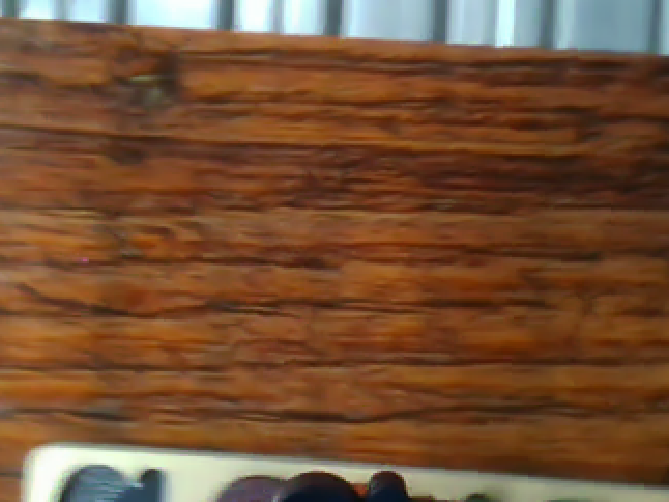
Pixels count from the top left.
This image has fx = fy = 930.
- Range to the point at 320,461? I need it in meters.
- About 0.345 m.
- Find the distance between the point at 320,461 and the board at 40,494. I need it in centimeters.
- It comes to 10.2 cm.
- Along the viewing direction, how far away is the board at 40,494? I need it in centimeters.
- The camera is 34.3 cm from the board at 40,494.
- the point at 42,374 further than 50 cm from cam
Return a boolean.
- False
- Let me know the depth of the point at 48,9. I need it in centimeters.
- 34.8 cm or so.
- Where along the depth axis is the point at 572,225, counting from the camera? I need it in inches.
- 13.5 in, roughly.
